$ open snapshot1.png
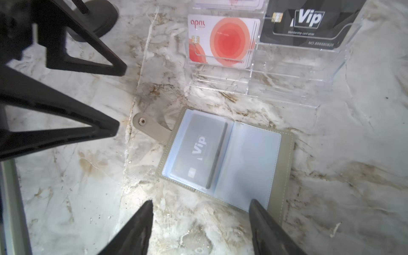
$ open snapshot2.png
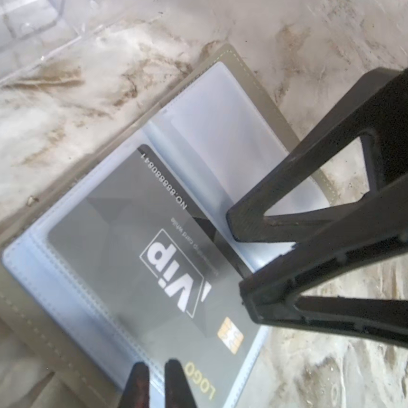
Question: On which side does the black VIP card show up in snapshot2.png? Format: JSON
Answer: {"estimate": "left"}

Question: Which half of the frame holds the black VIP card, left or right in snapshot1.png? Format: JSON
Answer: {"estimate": "right"}

